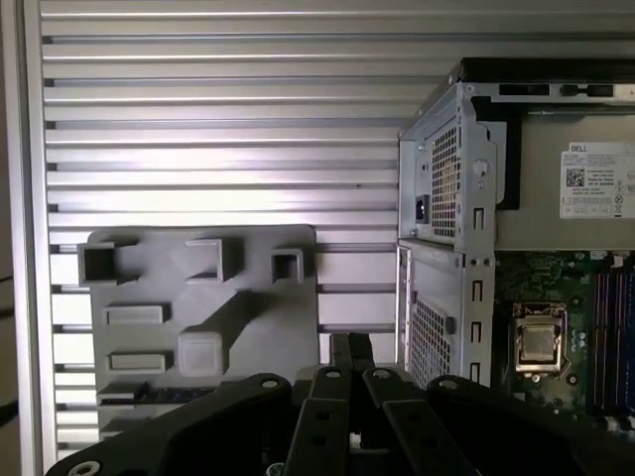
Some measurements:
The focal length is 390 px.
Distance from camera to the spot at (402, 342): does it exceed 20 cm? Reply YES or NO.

YES.

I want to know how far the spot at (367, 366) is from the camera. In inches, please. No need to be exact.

About 5 in.

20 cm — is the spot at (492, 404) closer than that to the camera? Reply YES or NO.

YES.

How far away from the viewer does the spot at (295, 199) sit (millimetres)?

Roughly 373 mm.

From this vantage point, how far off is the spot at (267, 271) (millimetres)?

It's 372 mm away.

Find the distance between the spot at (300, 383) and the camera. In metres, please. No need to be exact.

Somewhere near 0.12 m.

